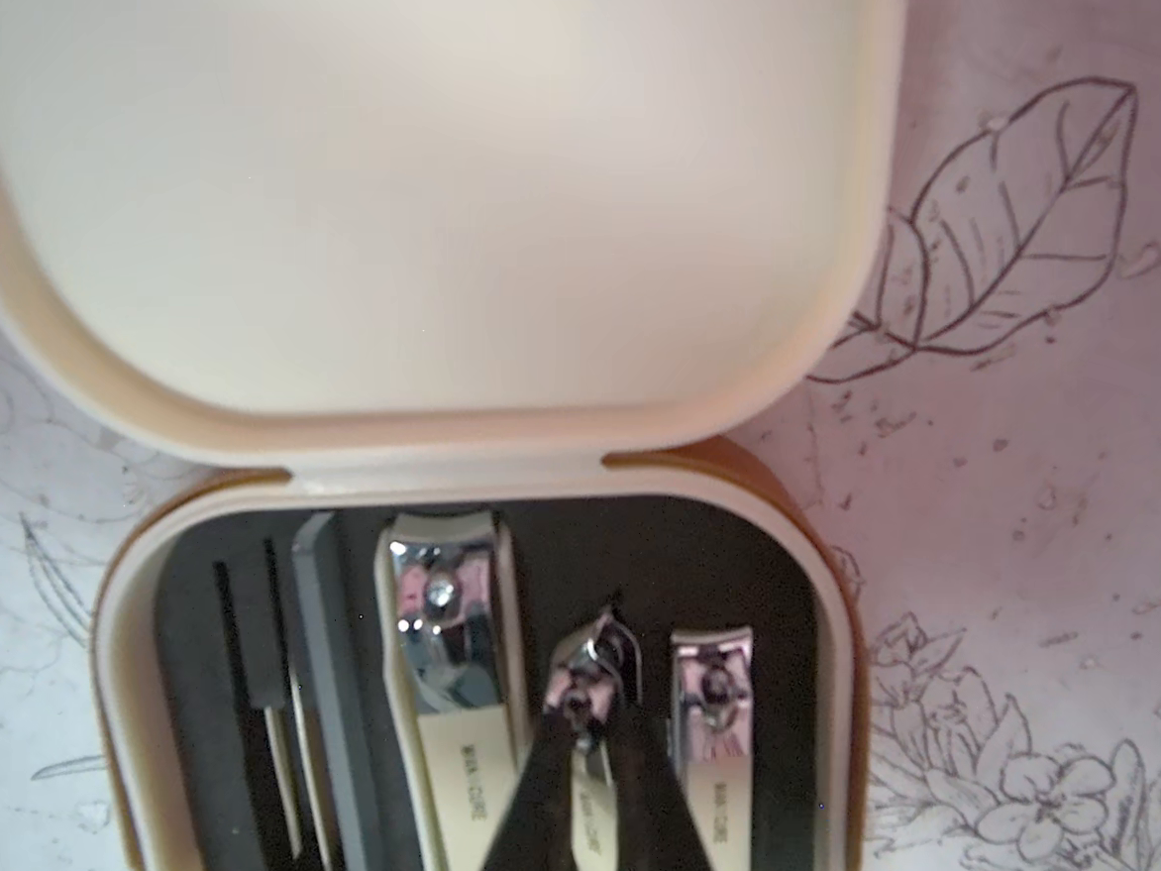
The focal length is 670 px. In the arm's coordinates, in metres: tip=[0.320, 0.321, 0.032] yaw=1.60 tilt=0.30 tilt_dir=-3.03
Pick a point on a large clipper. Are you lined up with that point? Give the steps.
Large clipper: pixel (456, 643)
Spot straight below the gripper: (601, 749)
Gap right in the image: about -0.020 m
Gap up in the image: about 0.016 m
Image right, in the arm's axes = (cos(yaw), sin(yaw)) = (cos(1.60), sin(1.60)) = (-0.029, 1.000)
Image up, in the arm's axes = (-sin(yaw), cos(yaw)) = (-1.000, -0.029)
Move = gap right * image right + gap up * image up = -0.020 * (-0.029, 1.000) + 0.016 * (-1.000, -0.029) = (-0.015, -0.020) m
New position = tip + move = (0.320, 0.321) + (-0.015, -0.020) = (0.305, 0.301) m
Length of the move = sqrt((-0.015)^2 + (-0.020)^2) = 0.025 m
Lined up (within 0.02 m)? 0.025 >= 0.02, so no
